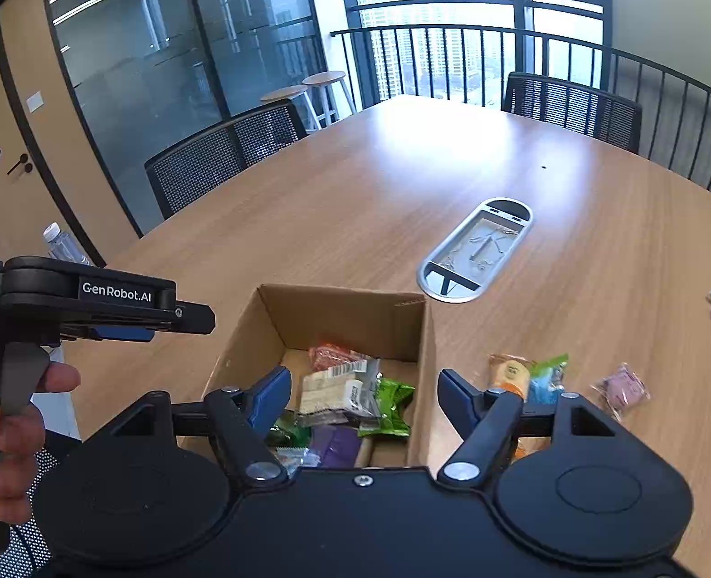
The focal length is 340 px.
Q: what depth is the point at column 600, row 115 at
A: 696 mm.
Q: So how far away from us is the pink packet near column 623, row 387 in this picture?
A: 241 mm.
Q: dist the blue-green packet near column 549, row 378 to the pink packet near column 623, row 387?
A: 86 mm.
Q: which is nearer, the orange-beige packet near column 508, row 374 or the point at column 357, row 116
A: The orange-beige packet near column 508, row 374.
